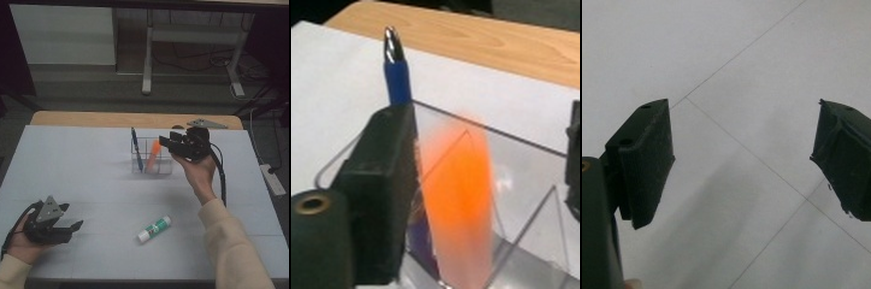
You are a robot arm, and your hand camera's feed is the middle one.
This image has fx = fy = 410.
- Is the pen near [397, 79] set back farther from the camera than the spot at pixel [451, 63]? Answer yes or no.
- no
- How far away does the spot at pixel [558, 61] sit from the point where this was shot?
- approx. 376 mm
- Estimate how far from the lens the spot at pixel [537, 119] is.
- approx. 306 mm
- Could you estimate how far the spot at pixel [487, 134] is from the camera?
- approx. 174 mm
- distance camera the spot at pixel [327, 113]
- approx. 392 mm
